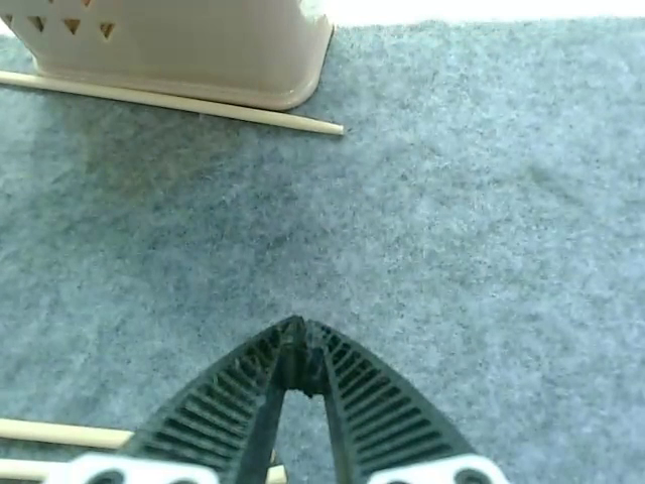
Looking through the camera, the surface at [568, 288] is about 17.0 cm away.
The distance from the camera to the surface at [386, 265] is 17.7 cm.
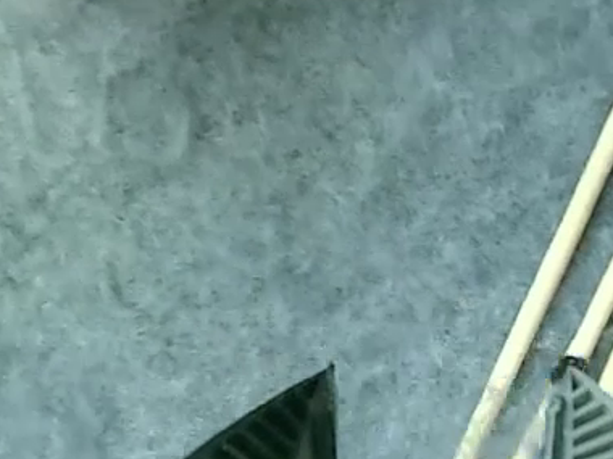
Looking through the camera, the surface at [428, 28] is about 18.5 cm away.
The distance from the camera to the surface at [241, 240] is 19.6 cm.
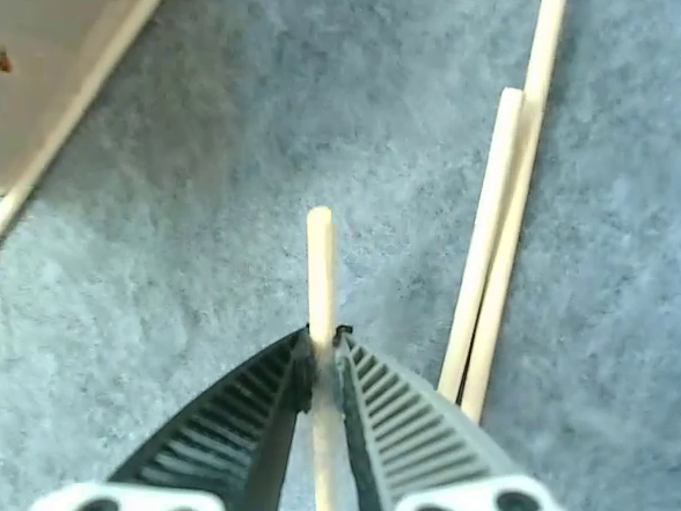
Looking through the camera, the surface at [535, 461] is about 18.9 cm away.
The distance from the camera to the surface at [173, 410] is 21.2 cm.
